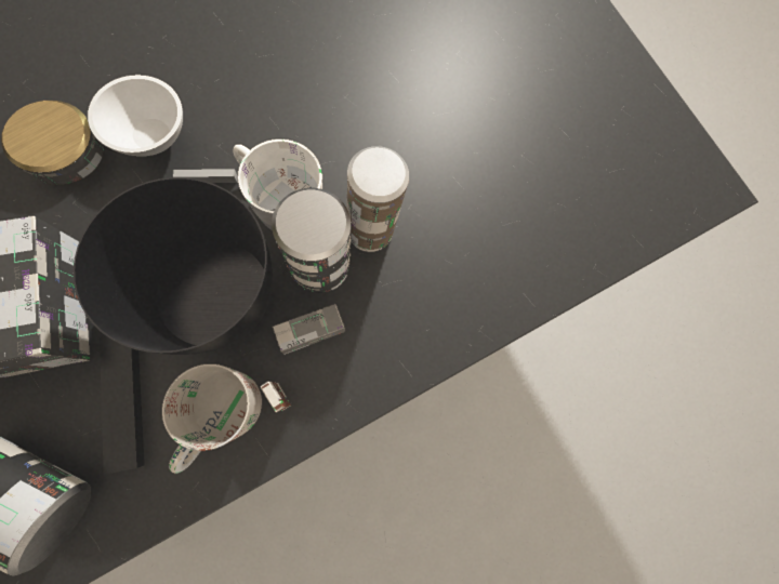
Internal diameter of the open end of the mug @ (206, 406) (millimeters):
68
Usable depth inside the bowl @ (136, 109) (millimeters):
38
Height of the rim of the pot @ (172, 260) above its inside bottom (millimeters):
110
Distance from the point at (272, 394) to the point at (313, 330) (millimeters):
75
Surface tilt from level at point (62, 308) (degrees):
90
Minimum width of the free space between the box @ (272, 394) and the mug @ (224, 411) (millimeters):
9
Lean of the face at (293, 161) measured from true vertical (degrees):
4
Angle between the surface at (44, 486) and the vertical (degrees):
31
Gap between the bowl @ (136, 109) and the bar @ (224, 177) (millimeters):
21
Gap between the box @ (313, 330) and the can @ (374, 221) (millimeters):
72
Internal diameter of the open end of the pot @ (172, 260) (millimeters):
146
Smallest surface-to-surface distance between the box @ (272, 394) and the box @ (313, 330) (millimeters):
30
